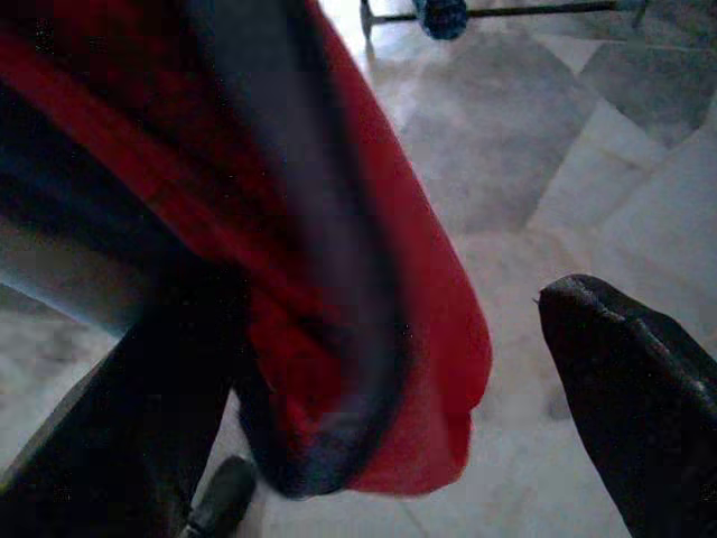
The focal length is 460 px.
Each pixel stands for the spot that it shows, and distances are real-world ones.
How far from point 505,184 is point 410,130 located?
20.3cm

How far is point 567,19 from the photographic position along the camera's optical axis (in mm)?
869

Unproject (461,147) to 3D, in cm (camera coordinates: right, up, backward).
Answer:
(18.7, 21.2, -80.4)

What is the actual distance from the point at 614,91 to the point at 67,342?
1.054 metres

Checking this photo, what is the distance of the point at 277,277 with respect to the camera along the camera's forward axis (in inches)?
3.53

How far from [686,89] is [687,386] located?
0.949m

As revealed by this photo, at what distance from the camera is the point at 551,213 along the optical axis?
28.62 inches

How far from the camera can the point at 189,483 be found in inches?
2.74

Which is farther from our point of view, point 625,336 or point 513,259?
point 513,259

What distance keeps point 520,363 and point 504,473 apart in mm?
147

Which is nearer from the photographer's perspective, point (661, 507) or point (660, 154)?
point (661, 507)

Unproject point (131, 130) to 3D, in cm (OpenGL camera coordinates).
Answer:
(-3.6, 2.2, -7.3)

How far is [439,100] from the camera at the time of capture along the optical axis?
851 millimetres

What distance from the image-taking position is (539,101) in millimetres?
814

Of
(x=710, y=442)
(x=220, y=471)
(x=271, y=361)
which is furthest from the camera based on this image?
(x=220, y=471)

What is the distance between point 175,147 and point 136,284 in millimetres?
30

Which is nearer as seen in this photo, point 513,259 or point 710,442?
point 710,442

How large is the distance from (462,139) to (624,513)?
2.615ft

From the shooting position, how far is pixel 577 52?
841 mm

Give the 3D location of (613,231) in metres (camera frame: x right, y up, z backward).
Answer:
(0.400, 0.055, -0.698)

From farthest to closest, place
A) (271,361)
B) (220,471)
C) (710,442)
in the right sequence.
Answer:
(220,471) > (271,361) > (710,442)

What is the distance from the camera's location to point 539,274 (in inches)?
27.26

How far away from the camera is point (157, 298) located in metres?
0.092
